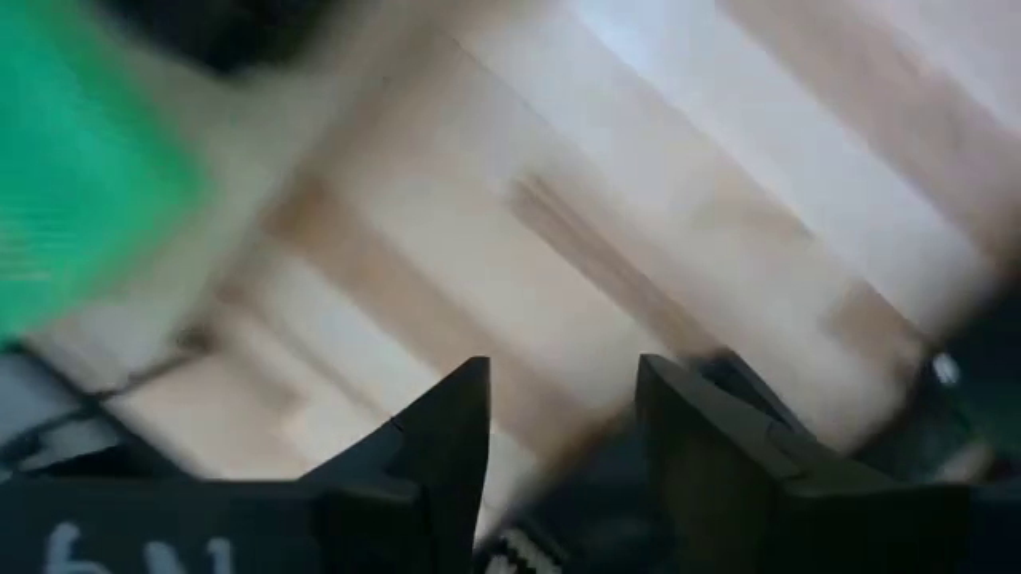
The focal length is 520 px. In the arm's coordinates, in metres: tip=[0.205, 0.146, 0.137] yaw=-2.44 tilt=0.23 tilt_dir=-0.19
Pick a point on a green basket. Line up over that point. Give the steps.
Green basket: pixel (101, 176)
Where the gripper would land: (578, 268)
Error right in the image ≈ -0.221 m
Error up in the image ≈ 0.047 m
Image right, in the arm's axes = (cos(yaw), sin(yaw)) = (cos(-2.44), sin(-2.44)) = (-0.764, -0.645)
Image up, in the arm's axes = (-sin(yaw), cos(yaw)) = (0.645, -0.764)
Move = error right × image right + error up × image up = -0.221 × (-0.764, -0.645) + 0.047 × (0.645, -0.764) = (0.199, 0.107) m
Goal = tip + move = (0.205, 0.146) + (0.199, 0.107) = (0.404, 0.253) m
Length of the move = √(0.199² + 0.107²) = 0.226 m
Lined up to begin with (within 0.02 m)? 0.226 ≥ 0.02, so no
